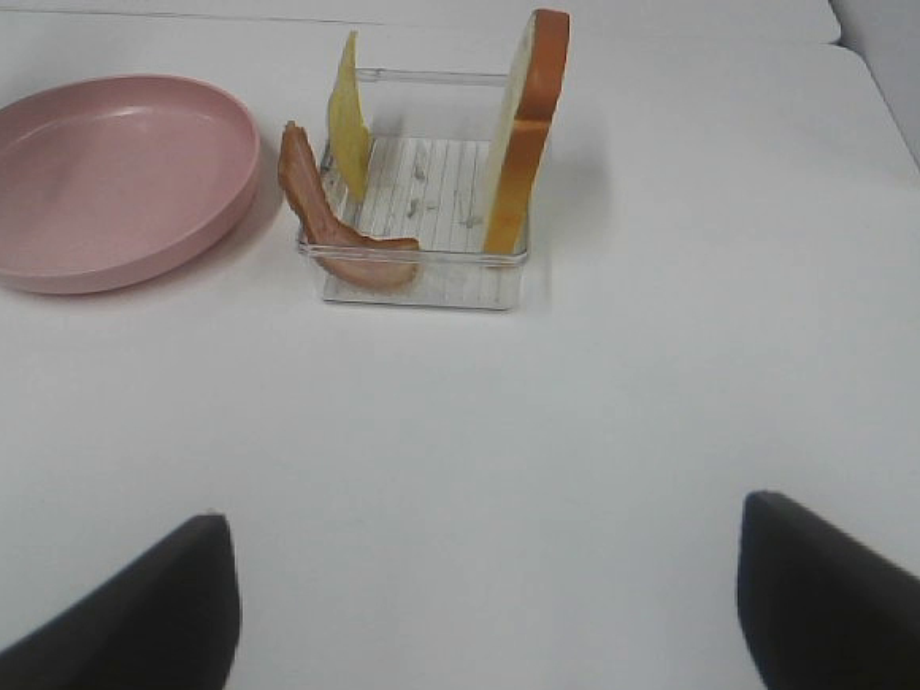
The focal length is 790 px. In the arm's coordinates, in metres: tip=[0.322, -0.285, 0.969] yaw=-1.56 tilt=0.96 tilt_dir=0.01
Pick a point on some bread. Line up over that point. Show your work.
Bread: at (541, 56)
Where the gripper would land: below the picture
Offset right in the picture ≈ 0.043 m
Offset up in the picture ≈ 0.329 m
Picture right, in the arm's axes = (cos(yaw), sin(yaw)) = (cos(-1.56), sin(-1.56)) = (0.011, -1.000)
Picture up, in the arm's axes = (-sin(yaw), cos(yaw)) = (1.000, 0.011)
Move = offset right × picture right + offset up × picture up = 0.043 × (0.011, -1.000) + 0.329 × (1.000, 0.011) = (0.329, -0.039) m
Goal = tip + move = (0.322, -0.285) + (0.329, -0.039) = (0.651, -0.324) m
Length of the move = √(0.329² + (-0.039)²) = 0.331 m
Lined up to begin with (within 0.02 m)? 0.331 ≥ 0.02, so no
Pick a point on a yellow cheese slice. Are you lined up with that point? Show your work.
Yellow cheese slice: at (346, 130)
Where the gripper would land: below the picture
Offset right in the picture ≈ -0.075 m
Offset up in the picture ≈ 0.374 m
Picture right, in the arm's axes = (cos(yaw), sin(yaw)) = (cos(-1.56), sin(-1.56)) = (0.011, -1.000)
Picture up, in the arm's axes = (-sin(yaw), cos(yaw)) = (1.000, 0.011)
Move = offset right × picture right + offset up × picture up = -0.075 × (0.011, -1.000) + 0.374 × (1.000, 0.011) = (0.373, 0.079) m
Goal = tip + move = (0.322, -0.285) + (0.373, 0.079) = (0.695, -0.206) m
Length of the move = √(0.373² + 0.079²) = 0.381 m
Lined up (within 0.02 m)? 0.381 ≥ 0.02, so no
